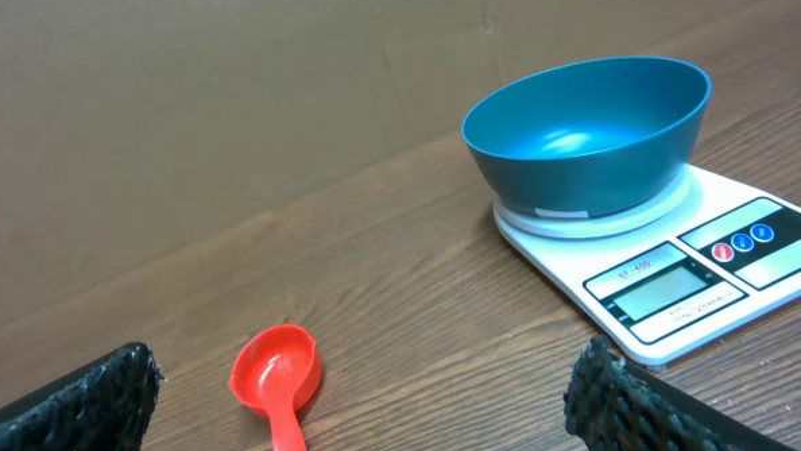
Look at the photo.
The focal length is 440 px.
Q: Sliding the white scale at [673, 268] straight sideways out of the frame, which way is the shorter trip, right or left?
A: Right
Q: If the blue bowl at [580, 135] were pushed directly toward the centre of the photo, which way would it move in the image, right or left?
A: Left
